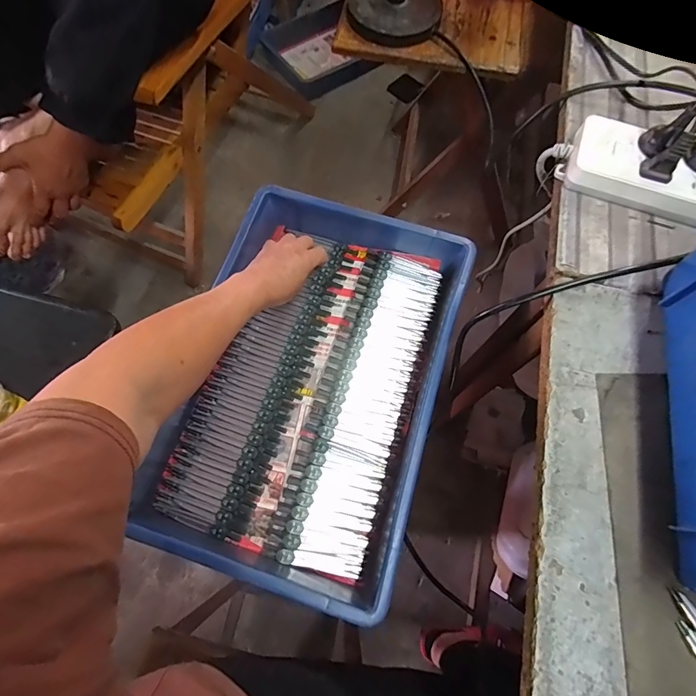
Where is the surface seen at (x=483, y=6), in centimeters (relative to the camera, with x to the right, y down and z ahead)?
(21.1, -53.4, 62.7)

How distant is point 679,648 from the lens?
0.270m

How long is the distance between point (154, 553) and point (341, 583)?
61.4cm

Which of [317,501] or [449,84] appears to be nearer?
[317,501]

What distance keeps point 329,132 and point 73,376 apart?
3.862 feet

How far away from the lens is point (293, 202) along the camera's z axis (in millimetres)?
528

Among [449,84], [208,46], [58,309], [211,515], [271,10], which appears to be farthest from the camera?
[271,10]

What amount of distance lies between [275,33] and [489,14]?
0.942m

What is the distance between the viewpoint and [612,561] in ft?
0.949

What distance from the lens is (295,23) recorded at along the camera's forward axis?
4.231 feet

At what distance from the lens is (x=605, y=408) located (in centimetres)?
32.7

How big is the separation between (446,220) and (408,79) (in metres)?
0.523

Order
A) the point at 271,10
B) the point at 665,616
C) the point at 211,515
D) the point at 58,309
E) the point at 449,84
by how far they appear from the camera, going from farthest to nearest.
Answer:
the point at 271,10 → the point at 449,84 → the point at 58,309 → the point at 211,515 → the point at 665,616

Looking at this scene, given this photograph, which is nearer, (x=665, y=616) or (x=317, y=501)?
(x=665, y=616)

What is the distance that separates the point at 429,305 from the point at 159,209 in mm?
887

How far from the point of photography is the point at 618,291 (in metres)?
0.363

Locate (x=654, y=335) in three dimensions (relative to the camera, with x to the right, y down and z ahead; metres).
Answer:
(0.266, -0.011, 0.350)

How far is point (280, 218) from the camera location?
55.5 centimetres

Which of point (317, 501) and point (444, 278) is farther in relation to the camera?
point (444, 278)

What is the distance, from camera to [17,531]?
16.4 cm

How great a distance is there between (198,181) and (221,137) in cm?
41.5

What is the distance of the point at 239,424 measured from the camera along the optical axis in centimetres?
47.0

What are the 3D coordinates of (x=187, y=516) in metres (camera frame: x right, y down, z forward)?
(-0.176, 0.183, 0.434)
